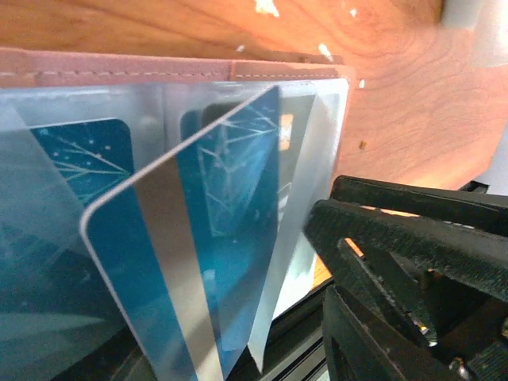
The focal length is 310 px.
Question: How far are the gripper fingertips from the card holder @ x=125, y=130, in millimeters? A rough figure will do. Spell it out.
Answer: sixty-four millimetres

